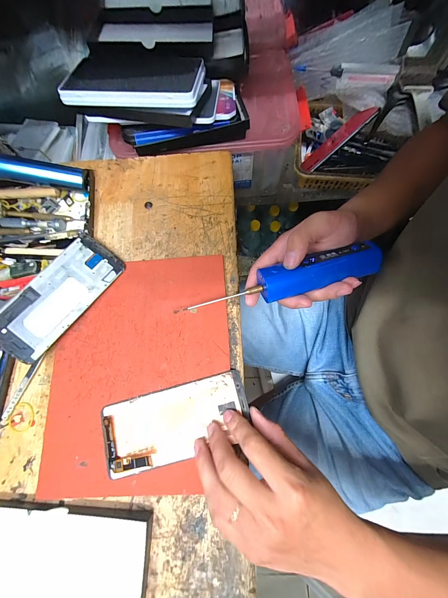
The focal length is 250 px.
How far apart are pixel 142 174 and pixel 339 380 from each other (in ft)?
1.421

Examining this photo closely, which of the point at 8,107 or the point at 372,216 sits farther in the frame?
the point at 8,107

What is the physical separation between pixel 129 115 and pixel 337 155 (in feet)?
1.187

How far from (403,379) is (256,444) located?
0.217 meters

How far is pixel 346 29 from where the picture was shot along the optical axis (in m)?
0.400

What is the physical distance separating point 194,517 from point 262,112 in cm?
55.7

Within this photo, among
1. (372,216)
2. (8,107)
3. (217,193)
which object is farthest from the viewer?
(8,107)

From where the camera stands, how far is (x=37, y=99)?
19.51 inches

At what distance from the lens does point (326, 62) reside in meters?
0.429

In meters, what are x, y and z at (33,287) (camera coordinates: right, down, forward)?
(-0.219, -0.014, 0.287)

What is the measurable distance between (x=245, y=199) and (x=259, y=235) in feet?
1.088

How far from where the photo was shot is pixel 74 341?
0.290 m

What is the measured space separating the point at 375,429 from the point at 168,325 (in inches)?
13.65

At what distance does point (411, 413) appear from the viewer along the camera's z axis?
293 mm

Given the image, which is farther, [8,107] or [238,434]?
[8,107]

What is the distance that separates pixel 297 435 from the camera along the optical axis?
420mm

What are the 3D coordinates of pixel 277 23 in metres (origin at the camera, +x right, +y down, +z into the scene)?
(0.096, -0.491, 0.444)

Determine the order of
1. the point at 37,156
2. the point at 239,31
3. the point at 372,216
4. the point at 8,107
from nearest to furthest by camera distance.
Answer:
1. the point at 372,216
2. the point at 239,31
3. the point at 37,156
4. the point at 8,107

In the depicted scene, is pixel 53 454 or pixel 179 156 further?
pixel 179 156

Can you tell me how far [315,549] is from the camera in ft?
0.639

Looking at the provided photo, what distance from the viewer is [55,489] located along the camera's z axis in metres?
0.252

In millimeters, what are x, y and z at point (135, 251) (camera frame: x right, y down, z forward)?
(-115, -62, 322)

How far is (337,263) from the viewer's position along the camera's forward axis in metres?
0.266
